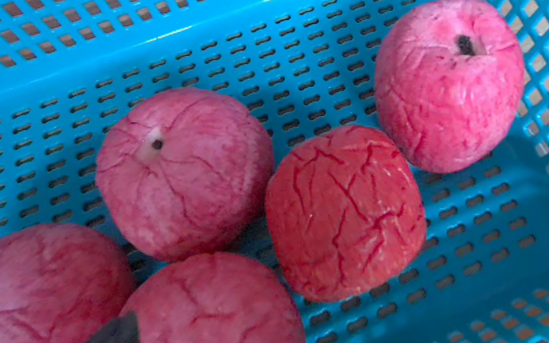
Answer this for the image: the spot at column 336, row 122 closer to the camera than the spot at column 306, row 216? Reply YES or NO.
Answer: NO
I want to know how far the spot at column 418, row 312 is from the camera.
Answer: 22.2cm
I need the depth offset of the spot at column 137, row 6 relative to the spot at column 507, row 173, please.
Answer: 3.6cm
